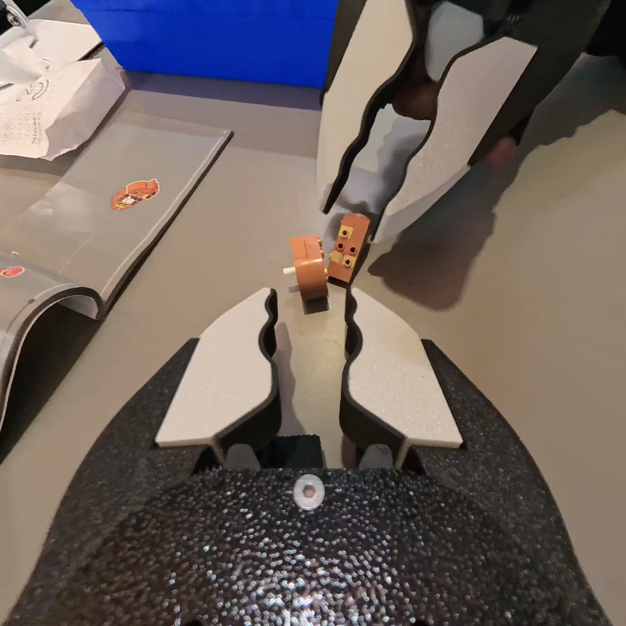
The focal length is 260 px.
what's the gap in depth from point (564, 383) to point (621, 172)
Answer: 0.046 metres
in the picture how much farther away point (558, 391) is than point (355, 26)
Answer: 0.024 metres
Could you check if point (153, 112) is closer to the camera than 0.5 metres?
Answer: yes
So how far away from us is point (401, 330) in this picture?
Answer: 0.097 metres
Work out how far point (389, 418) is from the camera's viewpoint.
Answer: 0.066 metres
